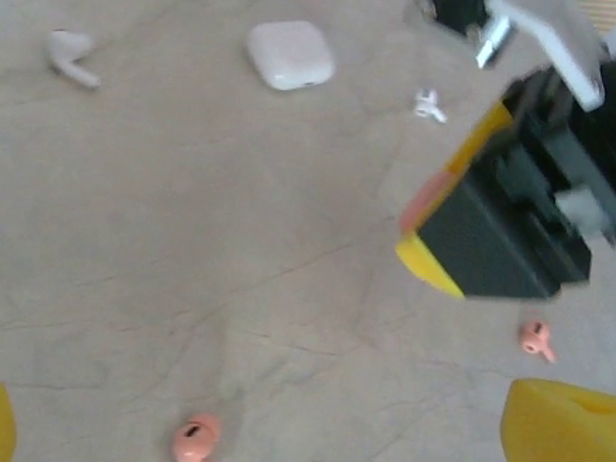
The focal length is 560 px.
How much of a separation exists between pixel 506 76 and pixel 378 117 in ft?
0.73

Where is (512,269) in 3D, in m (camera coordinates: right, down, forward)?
(0.077, 0.014, 0.219)

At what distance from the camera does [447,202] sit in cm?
21.6

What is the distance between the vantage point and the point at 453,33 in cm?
21.0

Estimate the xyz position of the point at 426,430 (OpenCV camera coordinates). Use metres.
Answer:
(0.062, 0.106, 0.306)

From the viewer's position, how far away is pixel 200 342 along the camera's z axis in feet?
0.81

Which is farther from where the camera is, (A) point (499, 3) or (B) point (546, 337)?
(B) point (546, 337)

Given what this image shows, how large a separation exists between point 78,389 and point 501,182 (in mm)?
178

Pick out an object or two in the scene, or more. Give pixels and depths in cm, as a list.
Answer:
- white case (289, 54): 33.7 cm
- white earbud (71, 57): 25.3 cm

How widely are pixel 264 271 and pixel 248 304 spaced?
2.2cm

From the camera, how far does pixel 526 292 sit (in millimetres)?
221

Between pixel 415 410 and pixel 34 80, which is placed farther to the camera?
pixel 415 410

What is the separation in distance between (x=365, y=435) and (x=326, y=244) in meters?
0.10

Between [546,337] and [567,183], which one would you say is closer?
[567,183]

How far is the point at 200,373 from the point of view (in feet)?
0.79

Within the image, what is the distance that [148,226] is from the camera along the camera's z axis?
0.25 m

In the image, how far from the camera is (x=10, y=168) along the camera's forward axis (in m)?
0.22

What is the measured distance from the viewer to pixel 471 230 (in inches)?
8.56
